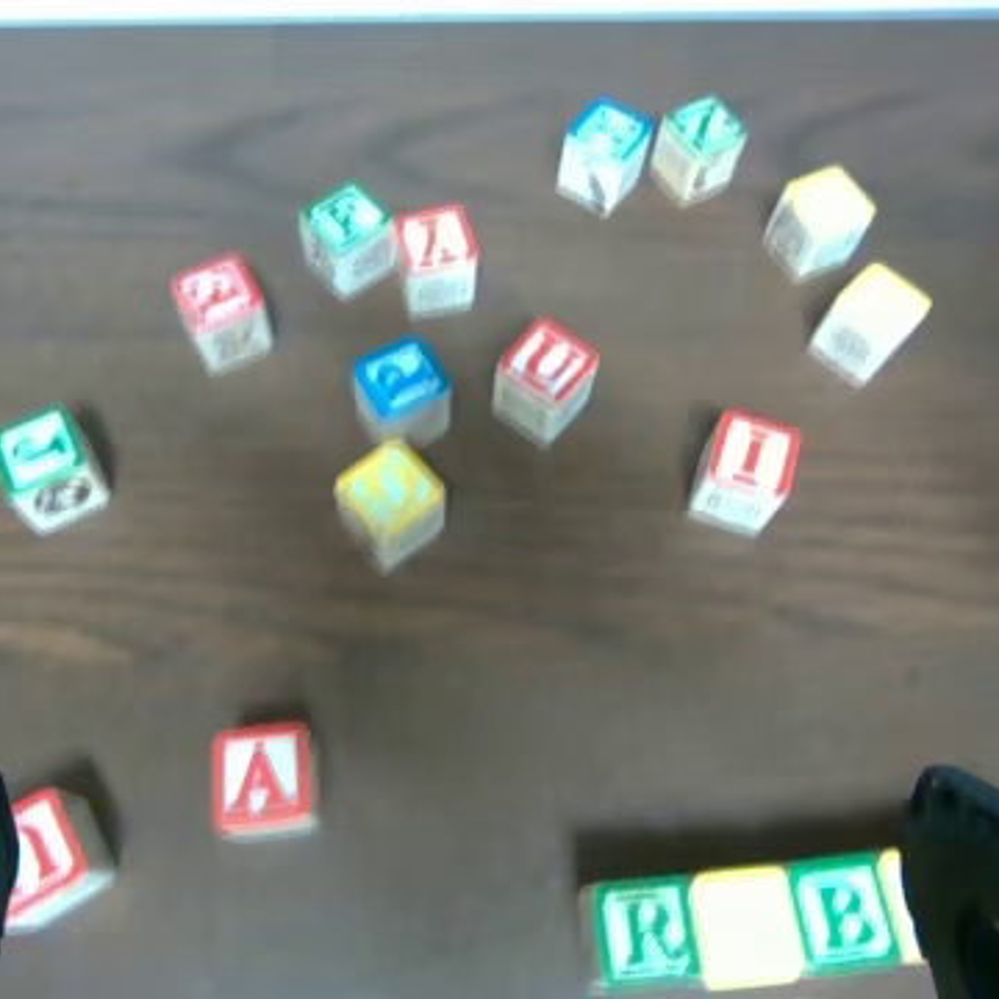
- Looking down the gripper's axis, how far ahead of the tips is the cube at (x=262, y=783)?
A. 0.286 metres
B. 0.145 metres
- B
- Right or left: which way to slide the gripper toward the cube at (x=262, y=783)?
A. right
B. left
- B
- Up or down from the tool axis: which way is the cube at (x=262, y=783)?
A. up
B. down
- B
